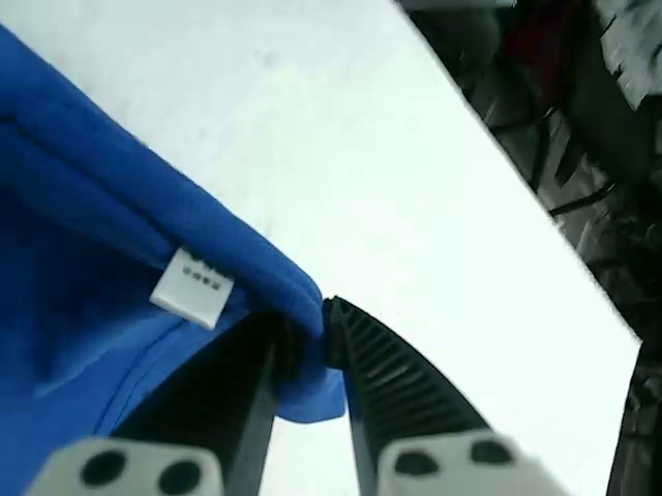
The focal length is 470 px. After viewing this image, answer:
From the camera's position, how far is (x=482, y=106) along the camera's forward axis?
61.81 inches

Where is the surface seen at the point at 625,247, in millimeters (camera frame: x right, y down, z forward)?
(1176, -4, 1952)

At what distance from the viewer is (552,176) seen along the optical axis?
72.06 inches

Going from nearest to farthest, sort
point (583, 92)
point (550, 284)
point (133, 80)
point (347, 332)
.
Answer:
point (347, 332)
point (133, 80)
point (550, 284)
point (583, 92)

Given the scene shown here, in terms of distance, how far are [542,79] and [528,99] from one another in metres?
0.082

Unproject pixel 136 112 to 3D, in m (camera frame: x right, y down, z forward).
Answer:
(-0.117, -0.077, 0.264)

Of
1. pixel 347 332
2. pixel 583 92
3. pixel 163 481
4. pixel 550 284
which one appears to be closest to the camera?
pixel 163 481

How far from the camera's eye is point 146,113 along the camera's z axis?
0.876ft

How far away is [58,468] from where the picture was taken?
7.1cm

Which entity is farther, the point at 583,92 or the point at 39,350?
the point at 583,92

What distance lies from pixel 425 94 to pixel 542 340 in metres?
0.259

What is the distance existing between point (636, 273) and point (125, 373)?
6.997 feet

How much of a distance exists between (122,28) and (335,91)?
0.480 ft

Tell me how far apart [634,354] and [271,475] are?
482 mm

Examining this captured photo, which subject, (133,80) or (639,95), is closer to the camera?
(133,80)

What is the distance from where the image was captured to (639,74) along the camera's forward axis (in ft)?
4.833

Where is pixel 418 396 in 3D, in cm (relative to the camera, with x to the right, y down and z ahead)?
(1.5, 3.0, 9.6)

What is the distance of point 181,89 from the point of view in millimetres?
281

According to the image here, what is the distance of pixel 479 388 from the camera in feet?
1.287

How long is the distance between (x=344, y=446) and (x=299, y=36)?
0.287 meters

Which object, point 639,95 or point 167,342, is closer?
point 167,342

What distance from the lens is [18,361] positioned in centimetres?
19.9

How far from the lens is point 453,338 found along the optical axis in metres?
0.384
